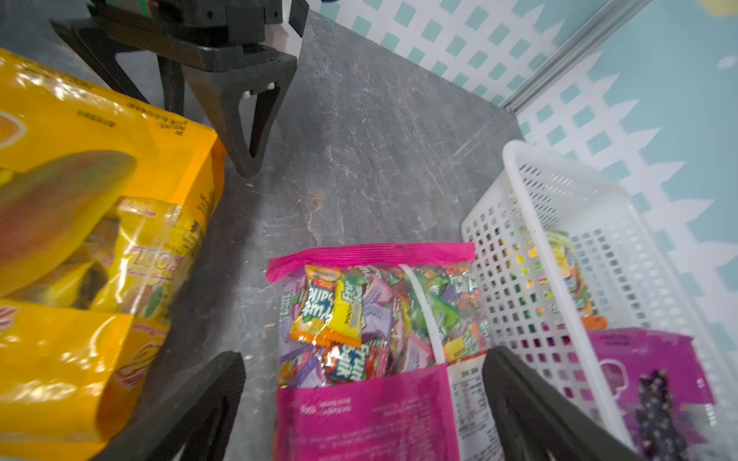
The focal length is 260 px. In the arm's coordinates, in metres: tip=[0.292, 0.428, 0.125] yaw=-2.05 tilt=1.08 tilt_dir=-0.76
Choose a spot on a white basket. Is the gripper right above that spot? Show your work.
White basket: pixel (547, 193)
Where the gripper would land: (309, 377)
Offset right in the picture ≈ 0.276 m
Offset up in the picture ≈ 0.196 m
Picture right, in the arm's axes = (cos(yaw), sin(yaw)) = (cos(-2.05), sin(-2.05)) = (-0.461, -0.887)
Picture up, in the arm's axes = (-sin(yaw), cos(yaw)) = (0.887, -0.461)
Move = offset right * picture right + offset up * picture up = 0.276 * (-0.461, -0.887) + 0.196 * (0.887, -0.461) = (0.047, -0.335) m
Target = tip + move = (0.292, 0.428) + (0.047, -0.335) = (0.339, 0.093) m
Distance to move = sqrt(0.047^2 + (-0.335)^2) = 0.338 m
Lined up (within 0.02 m)? 0.338 >= 0.02, so no
